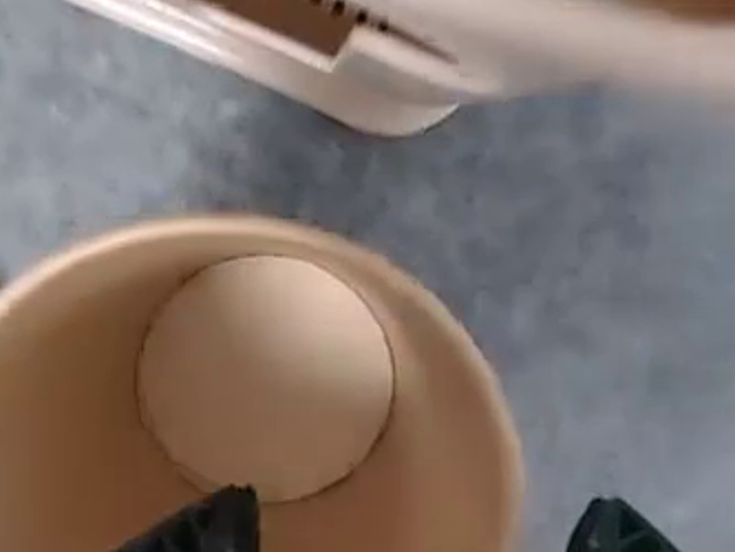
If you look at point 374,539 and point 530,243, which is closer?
point 374,539

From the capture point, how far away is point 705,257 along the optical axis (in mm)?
213

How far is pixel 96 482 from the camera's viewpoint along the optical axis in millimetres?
171

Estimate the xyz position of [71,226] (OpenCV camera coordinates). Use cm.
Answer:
(-6.0, -1.0, 20.4)

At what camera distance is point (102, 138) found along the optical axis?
0.20m

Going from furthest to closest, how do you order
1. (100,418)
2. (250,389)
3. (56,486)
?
(250,389), (100,418), (56,486)

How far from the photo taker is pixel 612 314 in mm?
213

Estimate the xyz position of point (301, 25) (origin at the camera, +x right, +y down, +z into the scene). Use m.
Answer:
(-0.009, -0.035, 0.145)

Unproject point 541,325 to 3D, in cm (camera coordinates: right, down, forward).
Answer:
(3.7, 1.1, 21.2)

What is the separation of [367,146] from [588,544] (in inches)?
4.31

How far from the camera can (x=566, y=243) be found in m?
0.21

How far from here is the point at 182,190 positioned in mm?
204

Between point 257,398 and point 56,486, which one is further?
point 257,398

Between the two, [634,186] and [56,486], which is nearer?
[56,486]

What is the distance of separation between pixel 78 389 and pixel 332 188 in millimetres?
68

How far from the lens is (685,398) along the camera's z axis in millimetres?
216

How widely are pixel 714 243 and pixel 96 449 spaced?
133 mm

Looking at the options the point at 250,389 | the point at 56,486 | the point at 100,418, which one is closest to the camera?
the point at 56,486

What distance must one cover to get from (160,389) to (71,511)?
51mm

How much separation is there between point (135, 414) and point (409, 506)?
66 mm

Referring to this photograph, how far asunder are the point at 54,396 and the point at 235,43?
0.08m

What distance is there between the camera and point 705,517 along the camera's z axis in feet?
0.72

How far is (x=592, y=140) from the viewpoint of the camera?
0.687 feet
